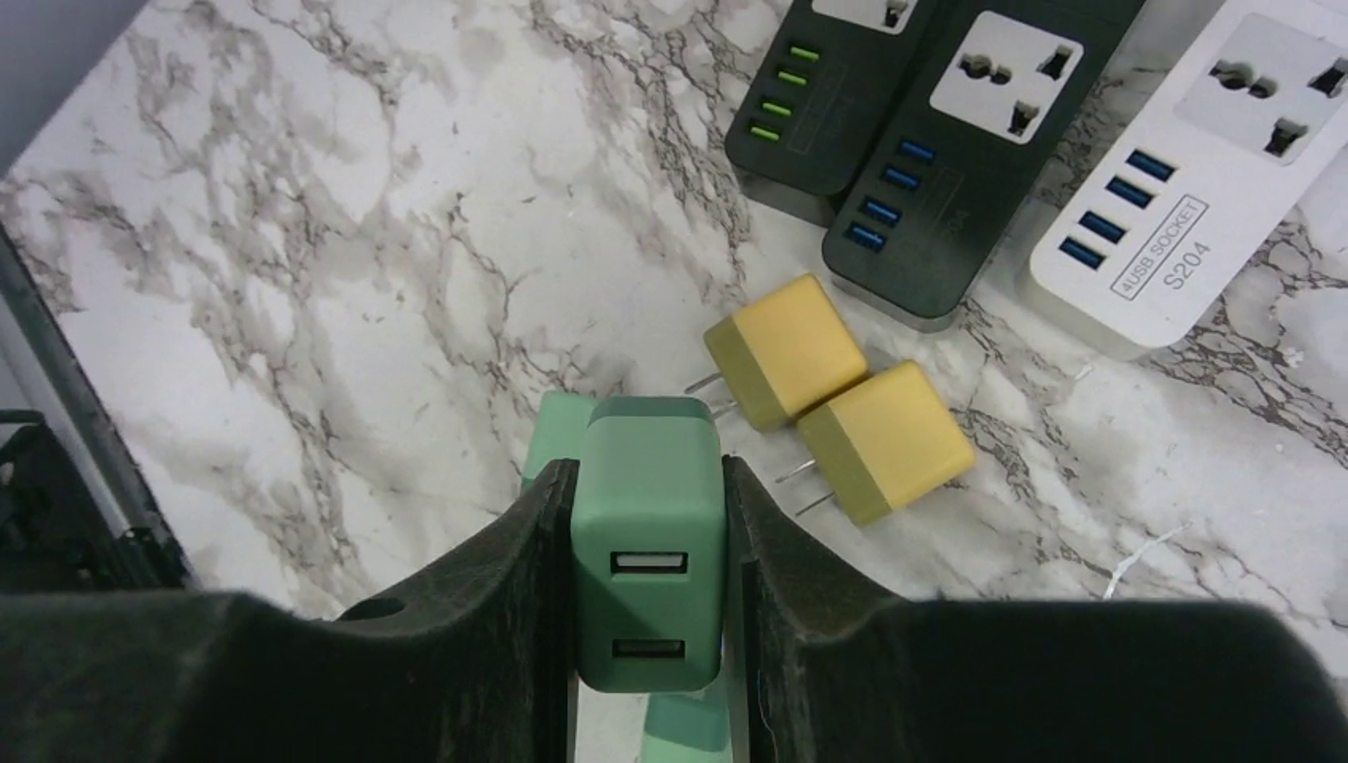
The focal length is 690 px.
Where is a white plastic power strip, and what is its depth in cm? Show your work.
Position in the image: (1232, 139)
Endpoints: (1137, 119), (1273, 226)
Size in the image = √((1273 − 1137)² + (226 − 119)²) = 173 px
Actual size ≈ 4.8 cm
Distance from the camera = focal length × actual size / size in the image = 690 × 4.8 / 173 = 19.1 cm
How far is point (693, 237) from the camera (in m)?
0.277
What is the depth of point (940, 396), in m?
0.243
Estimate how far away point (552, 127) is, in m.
0.302
